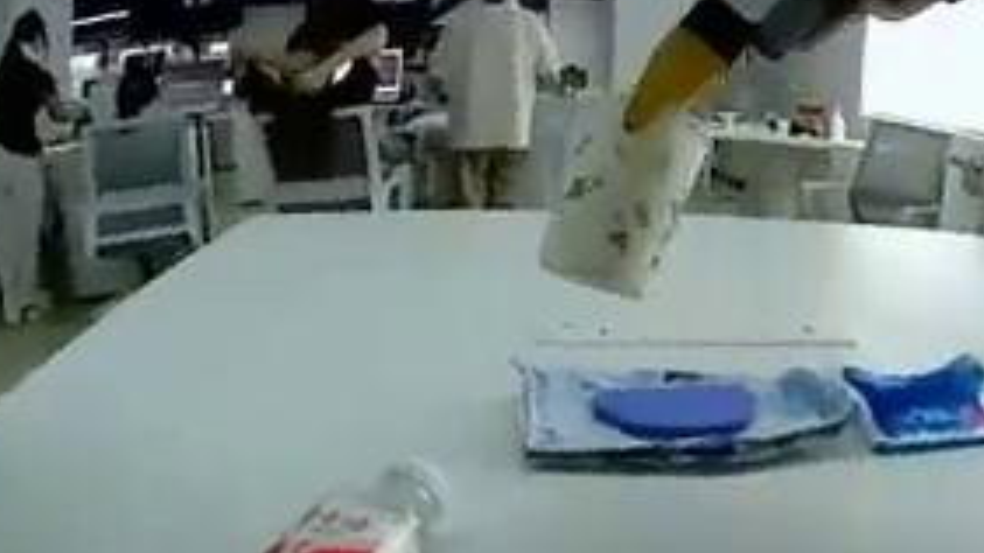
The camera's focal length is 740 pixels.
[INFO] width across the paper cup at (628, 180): 5.2 centimeters
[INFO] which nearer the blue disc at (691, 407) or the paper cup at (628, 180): the paper cup
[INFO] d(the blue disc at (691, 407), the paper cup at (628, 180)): 20.1 centimeters
